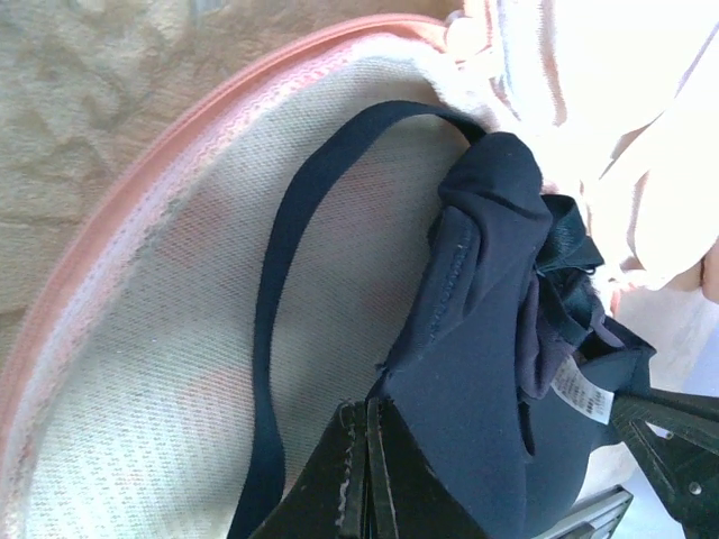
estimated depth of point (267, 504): 12.3cm
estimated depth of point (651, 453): 26.7cm
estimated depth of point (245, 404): 11.5cm
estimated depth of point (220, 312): 10.0cm
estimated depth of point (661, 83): 15.1cm
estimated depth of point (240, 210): 9.4cm
